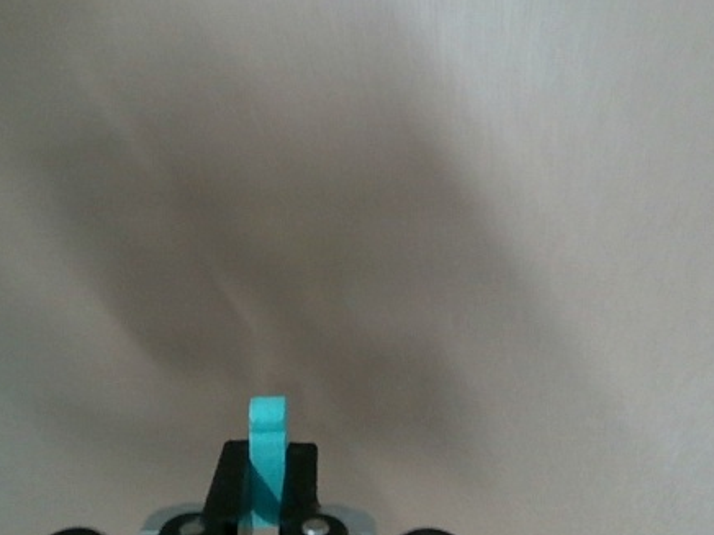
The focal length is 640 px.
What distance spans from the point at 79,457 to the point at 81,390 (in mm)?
24

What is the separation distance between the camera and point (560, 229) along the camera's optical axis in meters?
0.171

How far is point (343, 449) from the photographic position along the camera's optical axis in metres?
0.191

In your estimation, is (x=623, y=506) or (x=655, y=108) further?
(x=623, y=506)

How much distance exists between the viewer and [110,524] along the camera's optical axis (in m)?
0.200

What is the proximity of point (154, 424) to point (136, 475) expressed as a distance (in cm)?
2.0

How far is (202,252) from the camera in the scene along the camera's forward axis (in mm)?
172

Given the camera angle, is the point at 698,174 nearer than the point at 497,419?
Yes

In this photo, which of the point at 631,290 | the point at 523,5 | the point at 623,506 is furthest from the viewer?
the point at 623,506

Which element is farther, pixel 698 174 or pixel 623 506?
pixel 623 506

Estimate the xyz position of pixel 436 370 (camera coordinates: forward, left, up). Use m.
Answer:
(0.183, -0.022, -0.029)

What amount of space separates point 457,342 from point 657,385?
2.24 inches

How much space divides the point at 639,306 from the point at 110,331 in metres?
0.147

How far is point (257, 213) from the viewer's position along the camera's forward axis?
6.65 inches

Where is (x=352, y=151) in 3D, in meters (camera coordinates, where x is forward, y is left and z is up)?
(0.164, 0.001, 0.030)

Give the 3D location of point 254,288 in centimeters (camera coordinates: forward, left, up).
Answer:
(17.5, 2.9, -0.6)

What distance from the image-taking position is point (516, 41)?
0.511 ft

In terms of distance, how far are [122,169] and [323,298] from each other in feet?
0.213

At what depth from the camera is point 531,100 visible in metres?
0.160

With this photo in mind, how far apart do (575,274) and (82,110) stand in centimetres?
13.8

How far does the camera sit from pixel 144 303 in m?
0.177

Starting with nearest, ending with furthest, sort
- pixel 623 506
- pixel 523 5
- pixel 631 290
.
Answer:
pixel 523 5 < pixel 631 290 < pixel 623 506

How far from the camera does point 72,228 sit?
0.558 feet
